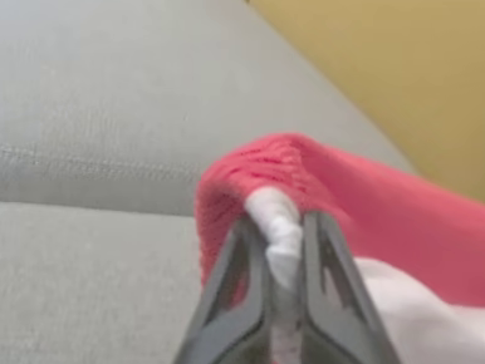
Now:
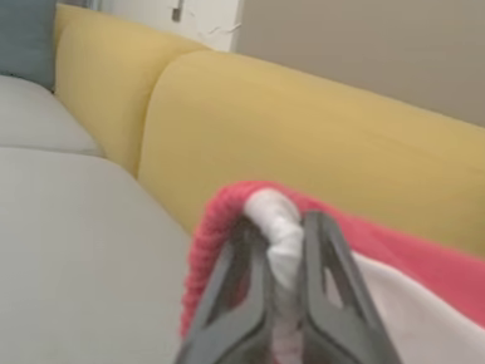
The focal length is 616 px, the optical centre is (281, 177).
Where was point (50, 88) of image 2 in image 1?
out of view
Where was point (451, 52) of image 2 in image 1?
out of view
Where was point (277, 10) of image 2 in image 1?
out of view
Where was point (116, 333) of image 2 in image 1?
[219, 82]
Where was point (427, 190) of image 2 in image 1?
out of view
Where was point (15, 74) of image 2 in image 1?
out of view
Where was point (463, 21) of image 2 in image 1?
out of view
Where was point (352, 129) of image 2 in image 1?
out of view
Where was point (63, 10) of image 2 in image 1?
out of view
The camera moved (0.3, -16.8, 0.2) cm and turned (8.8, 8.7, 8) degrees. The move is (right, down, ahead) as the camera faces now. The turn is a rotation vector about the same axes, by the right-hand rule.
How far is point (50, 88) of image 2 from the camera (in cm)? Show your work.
Same point in image 1: out of view, so can't triangulate
Depth by eye ≈ 257.1 cm
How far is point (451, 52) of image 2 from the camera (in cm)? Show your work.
Same point in image 1: out of view, so can't triangulate
Depth by eye ≈ 112.3 cm
